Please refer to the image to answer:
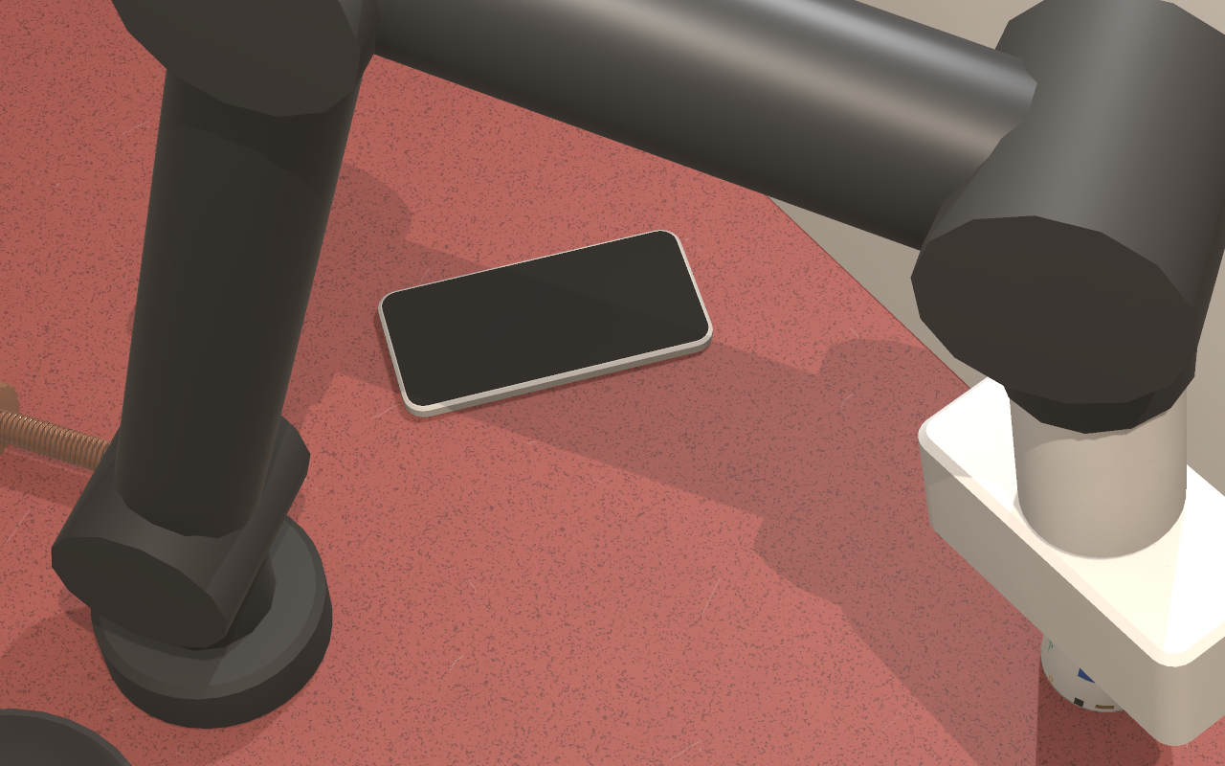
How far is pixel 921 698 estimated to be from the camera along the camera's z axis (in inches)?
43.79

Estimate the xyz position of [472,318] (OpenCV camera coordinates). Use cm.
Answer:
(-6.8, -3.1, 122.8)

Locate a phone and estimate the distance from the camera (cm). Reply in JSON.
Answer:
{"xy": [544, 323], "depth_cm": 122.5}

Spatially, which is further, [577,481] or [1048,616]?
[577,481]

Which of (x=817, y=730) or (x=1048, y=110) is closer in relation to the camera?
(x=1048, y=110)

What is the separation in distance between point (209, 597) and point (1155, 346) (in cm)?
46.3

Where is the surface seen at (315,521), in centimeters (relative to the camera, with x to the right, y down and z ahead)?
(-13.8, 6.4, 117.3)

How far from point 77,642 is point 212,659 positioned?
0.272 feet

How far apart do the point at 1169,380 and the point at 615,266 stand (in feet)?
1.886

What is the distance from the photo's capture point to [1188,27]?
0.698 m

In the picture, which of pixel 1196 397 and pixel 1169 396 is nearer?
pixel 1169 396

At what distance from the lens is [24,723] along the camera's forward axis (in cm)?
105.4

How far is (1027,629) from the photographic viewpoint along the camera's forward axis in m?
1.131

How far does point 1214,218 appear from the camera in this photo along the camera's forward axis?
682mm

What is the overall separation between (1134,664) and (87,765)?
0.470 meters

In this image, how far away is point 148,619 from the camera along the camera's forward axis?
1052 mm

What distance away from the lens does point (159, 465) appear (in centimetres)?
96.7

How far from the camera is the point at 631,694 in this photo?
111.7cm
